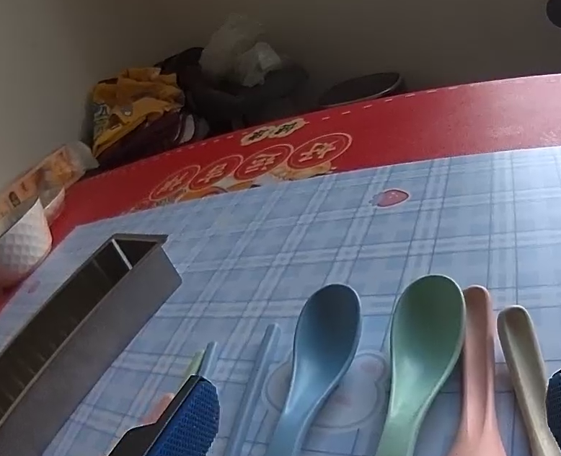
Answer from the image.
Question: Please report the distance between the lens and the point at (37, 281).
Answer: The point at (37, 281) appears at a camera distance of 20.6 inches.

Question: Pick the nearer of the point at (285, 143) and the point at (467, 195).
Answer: Between the point at (285, 143) and the point at (467, 195), the lens is nearest to the point at (467, 195).

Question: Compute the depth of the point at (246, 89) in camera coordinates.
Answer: In this image, the depth of the point at (246, 89) is roughly 44.9 inches.

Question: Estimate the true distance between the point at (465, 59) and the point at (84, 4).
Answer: Going straight from the point at (465, 59) to the point at (84, 4) covers 43.5 inches.

